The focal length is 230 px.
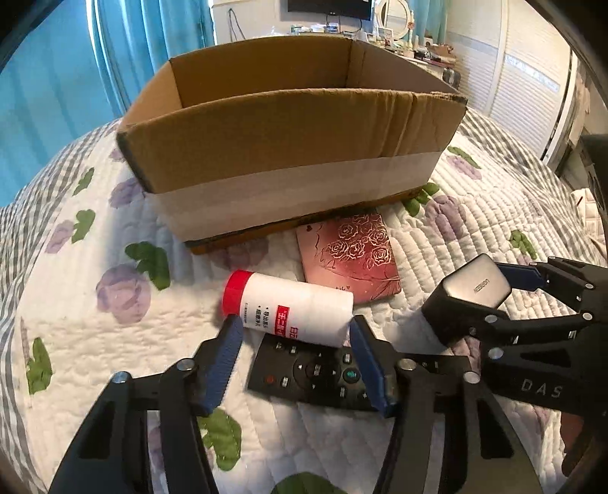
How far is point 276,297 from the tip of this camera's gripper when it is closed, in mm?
17

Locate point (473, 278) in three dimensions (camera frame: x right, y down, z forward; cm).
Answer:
(12.2, 1.3, 12.5)

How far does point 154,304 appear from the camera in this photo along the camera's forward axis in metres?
0.13

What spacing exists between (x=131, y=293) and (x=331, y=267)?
14.0 cm

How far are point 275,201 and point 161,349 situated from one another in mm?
115

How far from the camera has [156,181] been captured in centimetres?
9.7

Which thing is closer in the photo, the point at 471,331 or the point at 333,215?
the point at 471,331

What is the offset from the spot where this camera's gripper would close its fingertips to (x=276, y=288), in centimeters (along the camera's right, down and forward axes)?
(-1.1, -1.8, 0.3)

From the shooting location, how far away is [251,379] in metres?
0.13

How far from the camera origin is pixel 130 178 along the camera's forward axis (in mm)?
194

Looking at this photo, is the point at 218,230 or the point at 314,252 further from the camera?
the point at 314,252

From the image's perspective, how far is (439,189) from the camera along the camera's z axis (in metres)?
0.19

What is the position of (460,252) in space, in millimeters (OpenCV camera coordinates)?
(142, -6, 164)

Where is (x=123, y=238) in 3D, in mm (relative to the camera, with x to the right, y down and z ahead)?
(-137, -17, 150)

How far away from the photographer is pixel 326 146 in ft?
0.36

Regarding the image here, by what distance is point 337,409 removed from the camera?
4.80 inches

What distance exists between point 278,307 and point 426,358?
0.10m

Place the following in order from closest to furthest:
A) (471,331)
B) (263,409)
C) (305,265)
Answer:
(471,331) < (263,409) < (305,265)

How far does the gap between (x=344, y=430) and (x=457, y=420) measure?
0.09m

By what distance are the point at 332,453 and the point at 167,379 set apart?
0.11 metres

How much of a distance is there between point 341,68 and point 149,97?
0.23m

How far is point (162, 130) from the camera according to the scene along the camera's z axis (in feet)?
0.25

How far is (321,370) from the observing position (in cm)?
12.9

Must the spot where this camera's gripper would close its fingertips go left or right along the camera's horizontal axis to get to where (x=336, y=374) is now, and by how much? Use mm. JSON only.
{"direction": "right", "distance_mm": 25}

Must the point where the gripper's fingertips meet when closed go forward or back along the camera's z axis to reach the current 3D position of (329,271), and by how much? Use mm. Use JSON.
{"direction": "forward", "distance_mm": 35}

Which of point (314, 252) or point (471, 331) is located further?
point (314, 252)

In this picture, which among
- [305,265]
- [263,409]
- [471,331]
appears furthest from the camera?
[305,265]
